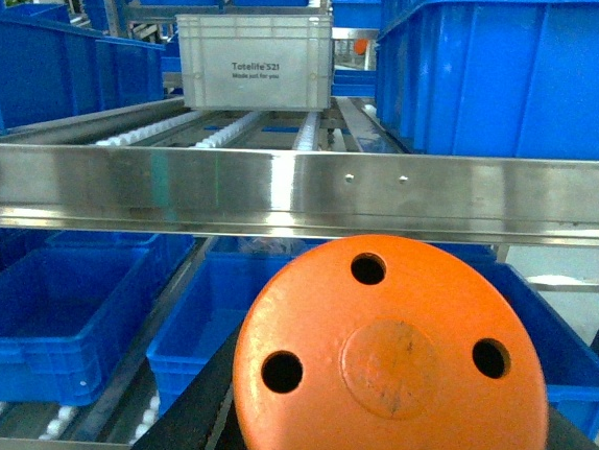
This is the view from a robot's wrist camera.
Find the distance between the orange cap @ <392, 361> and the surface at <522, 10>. 43.6 cm
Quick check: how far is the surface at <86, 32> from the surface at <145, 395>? 72.1 cm
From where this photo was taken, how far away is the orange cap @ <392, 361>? 6.6 cm
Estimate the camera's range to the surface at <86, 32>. 79.1 cm
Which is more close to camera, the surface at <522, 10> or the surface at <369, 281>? the surface at <369, 281>
